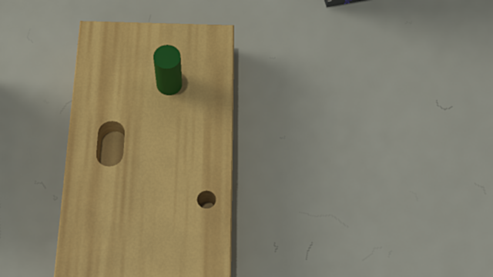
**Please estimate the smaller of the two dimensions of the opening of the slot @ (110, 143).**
1.0 cm

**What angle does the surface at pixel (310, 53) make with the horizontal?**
0°

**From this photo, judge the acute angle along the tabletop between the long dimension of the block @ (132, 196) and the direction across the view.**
90°

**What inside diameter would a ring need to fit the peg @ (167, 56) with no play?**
1.0 cm

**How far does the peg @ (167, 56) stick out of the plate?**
2.2 cm

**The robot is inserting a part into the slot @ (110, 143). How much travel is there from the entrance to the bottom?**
1.0 cm

